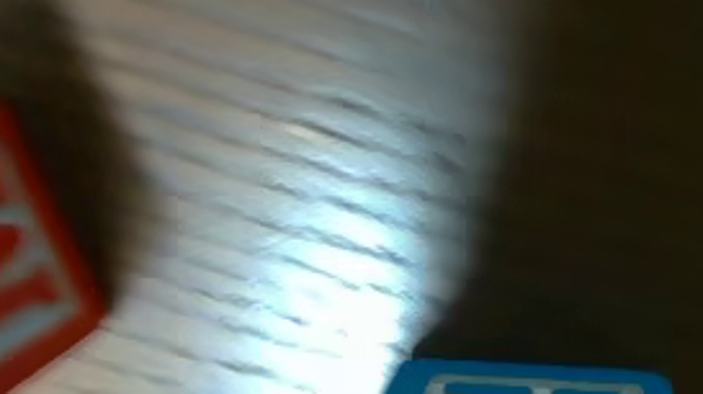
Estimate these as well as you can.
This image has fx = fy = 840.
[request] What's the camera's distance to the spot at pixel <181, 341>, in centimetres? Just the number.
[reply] 10.2
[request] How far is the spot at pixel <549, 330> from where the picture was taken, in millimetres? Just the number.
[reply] 87
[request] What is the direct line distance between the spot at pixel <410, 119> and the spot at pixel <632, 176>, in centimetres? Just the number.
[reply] 2.3
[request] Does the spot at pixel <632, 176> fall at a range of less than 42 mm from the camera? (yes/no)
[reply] No.
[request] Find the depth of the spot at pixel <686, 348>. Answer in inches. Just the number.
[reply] 3.3
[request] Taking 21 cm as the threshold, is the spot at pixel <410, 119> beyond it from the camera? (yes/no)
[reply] No.
